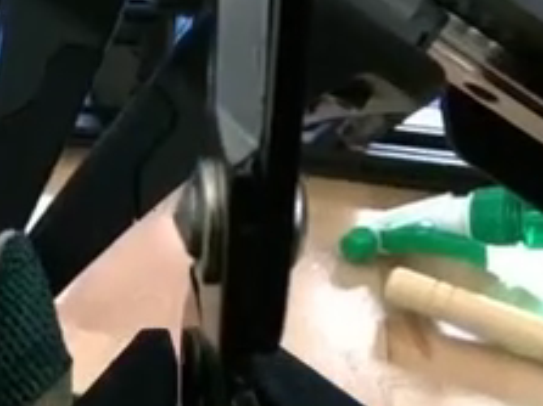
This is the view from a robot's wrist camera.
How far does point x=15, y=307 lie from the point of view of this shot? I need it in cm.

roughly 11.6 cm

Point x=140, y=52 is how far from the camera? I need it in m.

roughly 0.492 m

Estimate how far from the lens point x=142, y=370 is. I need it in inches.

roughly 3.5 in

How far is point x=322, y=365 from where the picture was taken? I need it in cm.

roughly 33.0 cm

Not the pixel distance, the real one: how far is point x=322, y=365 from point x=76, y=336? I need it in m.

roughly 0.102 m

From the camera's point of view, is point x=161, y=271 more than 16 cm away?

yep

